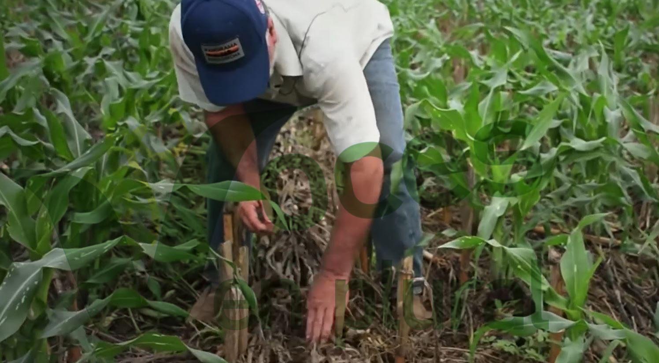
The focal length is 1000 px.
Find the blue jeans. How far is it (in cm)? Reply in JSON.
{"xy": [390, 128], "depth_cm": 269.2}
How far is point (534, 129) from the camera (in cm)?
273.7
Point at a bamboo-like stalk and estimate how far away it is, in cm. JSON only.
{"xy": [466, 228], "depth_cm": 291.9}
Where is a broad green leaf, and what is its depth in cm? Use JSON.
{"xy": [75, 255], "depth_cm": 214.8}
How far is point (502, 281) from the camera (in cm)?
281.0
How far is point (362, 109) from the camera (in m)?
2.441
